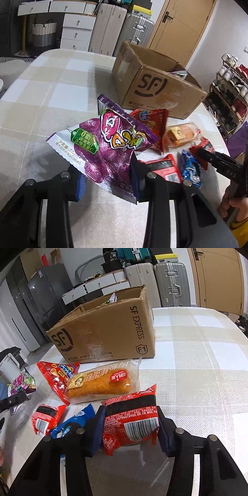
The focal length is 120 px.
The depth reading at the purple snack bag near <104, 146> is 0.107 m.
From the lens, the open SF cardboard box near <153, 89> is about 0.233 m away.
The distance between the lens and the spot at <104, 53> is 1.297 m.
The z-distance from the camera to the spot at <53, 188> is 0.059 m.
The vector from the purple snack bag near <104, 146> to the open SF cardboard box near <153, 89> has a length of 0.173 m.
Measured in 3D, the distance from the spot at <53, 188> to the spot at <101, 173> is 0.045 m.
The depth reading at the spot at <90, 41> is 1.154 m.
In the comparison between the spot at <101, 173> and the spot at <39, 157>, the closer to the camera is the spot at <101, 173>.
